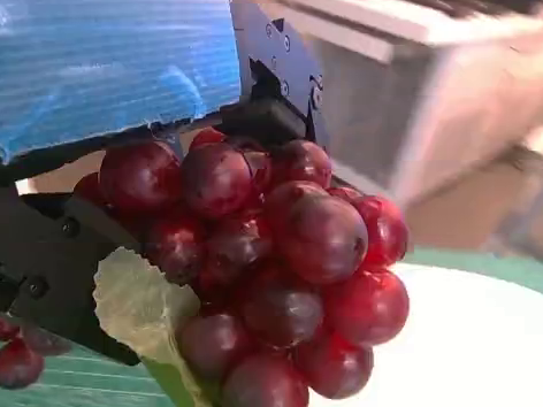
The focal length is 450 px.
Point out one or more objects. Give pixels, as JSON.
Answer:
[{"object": "blue tape", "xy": [89, 33]}, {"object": "pale green leaf", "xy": [138, 309]}]

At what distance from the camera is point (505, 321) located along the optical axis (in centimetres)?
32.3

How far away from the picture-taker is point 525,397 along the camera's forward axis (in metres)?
0.301

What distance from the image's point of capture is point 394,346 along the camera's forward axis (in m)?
0.319

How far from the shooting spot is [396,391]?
0.290 metres

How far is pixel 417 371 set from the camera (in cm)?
30.5

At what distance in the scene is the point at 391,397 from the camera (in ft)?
0.938

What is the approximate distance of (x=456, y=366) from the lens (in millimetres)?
314

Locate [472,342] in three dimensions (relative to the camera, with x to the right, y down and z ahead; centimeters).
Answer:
(14.1, 9.8, 32.4)

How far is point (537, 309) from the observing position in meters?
0.317
